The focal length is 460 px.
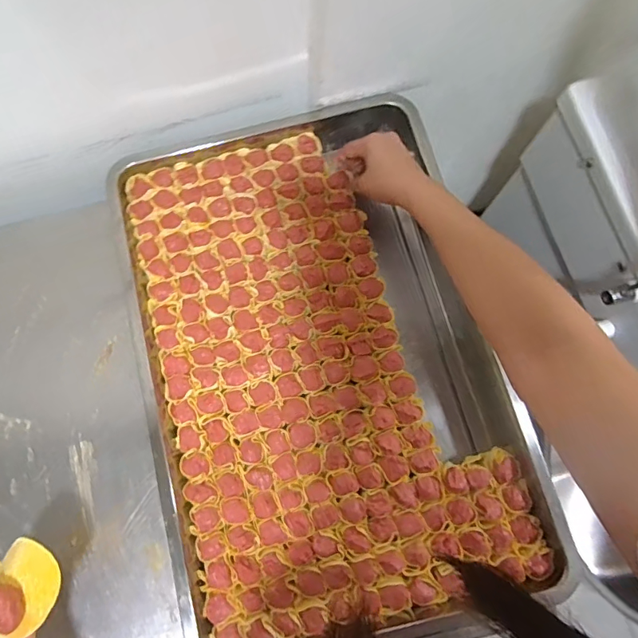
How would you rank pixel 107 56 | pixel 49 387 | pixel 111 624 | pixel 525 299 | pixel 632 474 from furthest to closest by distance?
pixel 107 56 → pixel 49 387 → pixel 111 624 → pixel 525 299 → pixel 632 474

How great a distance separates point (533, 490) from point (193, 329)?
1.312 feet

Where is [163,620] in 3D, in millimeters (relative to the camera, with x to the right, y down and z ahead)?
(-167, 324, 456)

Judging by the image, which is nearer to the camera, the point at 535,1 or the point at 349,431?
the point at 349,431

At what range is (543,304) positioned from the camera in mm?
364

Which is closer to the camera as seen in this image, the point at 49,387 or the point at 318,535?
the point at 318,535

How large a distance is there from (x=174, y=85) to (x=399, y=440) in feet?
2.02

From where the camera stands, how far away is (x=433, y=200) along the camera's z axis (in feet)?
1.54

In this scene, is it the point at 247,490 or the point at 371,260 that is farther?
the point at 371,260

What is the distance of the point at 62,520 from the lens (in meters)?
0.47

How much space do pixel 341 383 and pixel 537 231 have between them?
37.2 cm

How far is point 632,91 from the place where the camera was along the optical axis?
1.720 ft

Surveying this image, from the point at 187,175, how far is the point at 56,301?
0.23 m

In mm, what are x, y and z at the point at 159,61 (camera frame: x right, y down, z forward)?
(-238, -379, 690)

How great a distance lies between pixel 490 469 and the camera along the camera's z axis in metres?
0.49

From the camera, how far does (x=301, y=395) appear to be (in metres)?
0.50

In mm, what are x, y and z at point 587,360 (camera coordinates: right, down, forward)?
(178, 29, 327)

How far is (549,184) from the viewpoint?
63.2 cm

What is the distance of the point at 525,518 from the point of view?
47.2 cm

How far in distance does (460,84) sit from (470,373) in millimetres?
398

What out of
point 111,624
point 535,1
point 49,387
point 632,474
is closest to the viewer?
point 632,474

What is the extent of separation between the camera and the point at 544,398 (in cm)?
34.3

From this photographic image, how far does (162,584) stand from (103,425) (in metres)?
0.19
